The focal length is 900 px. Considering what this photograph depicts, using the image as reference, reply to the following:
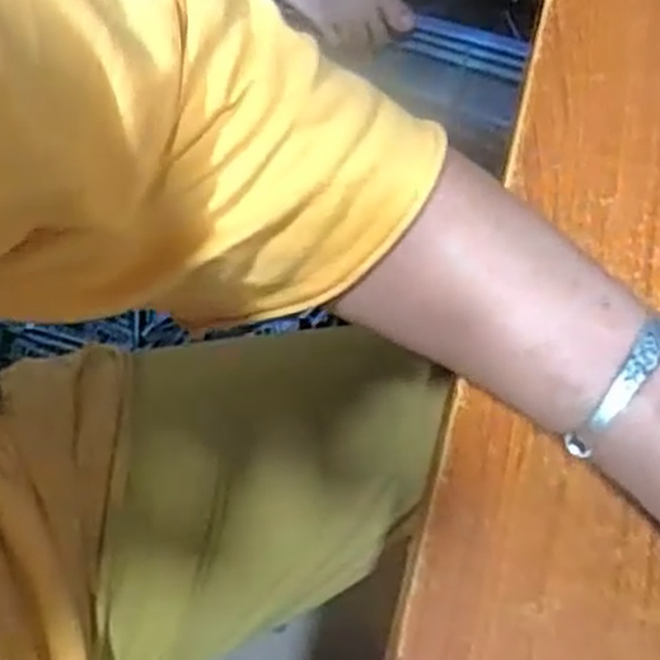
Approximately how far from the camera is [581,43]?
45.4cm

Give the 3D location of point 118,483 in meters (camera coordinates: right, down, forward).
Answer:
(-0.100, 0.070, 0.435)

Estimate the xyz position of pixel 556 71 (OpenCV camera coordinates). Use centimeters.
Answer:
(11.5, -13.1, 44.4)

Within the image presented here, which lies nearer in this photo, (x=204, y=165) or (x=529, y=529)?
(x=204, y=165)

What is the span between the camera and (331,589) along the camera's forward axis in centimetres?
50.2

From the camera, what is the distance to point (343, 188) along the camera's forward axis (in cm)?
28.6

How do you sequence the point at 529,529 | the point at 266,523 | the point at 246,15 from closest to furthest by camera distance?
the point at 246,15
the point at 529,529
the point at 266,523

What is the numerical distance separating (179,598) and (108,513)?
0.056 m

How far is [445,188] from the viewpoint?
0.963 ft

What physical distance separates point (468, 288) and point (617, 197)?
0.531 ft

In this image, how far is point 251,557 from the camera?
461 mm

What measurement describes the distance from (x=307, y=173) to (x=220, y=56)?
4.8 centimetres

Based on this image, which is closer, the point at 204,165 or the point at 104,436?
the point at 204,165

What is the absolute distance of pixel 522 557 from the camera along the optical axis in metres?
0.355

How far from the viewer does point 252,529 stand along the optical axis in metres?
0.459

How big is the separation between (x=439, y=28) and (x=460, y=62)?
0.139 ft

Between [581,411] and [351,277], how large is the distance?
0.275 feet

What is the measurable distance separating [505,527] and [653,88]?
234 millimetres

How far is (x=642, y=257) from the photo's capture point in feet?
1.338

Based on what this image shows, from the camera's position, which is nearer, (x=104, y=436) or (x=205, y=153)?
(x=205, y=153)

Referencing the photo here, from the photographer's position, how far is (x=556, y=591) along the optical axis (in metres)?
0.350

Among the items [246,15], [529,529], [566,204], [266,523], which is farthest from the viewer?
[266,523]

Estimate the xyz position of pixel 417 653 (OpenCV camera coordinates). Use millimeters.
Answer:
(30, 112, 341)
